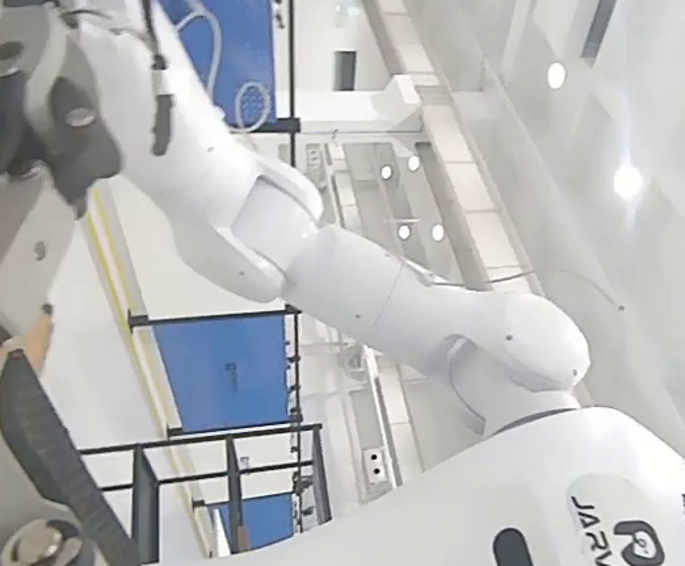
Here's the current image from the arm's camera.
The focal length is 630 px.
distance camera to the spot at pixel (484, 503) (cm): 41
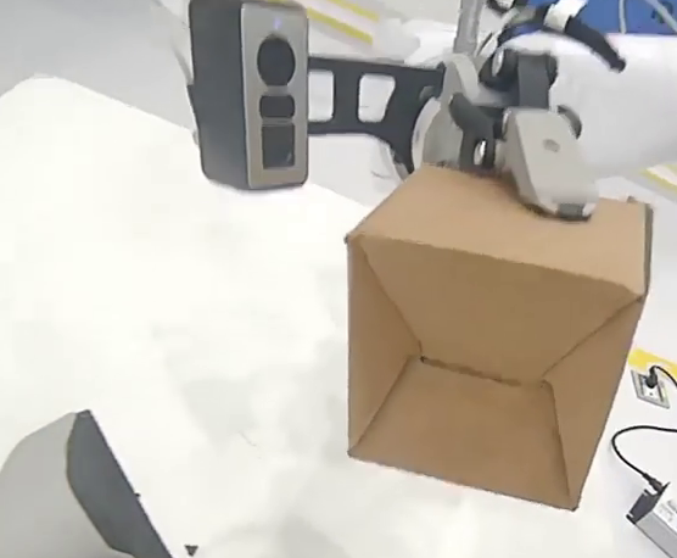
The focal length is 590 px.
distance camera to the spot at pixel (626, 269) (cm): 15
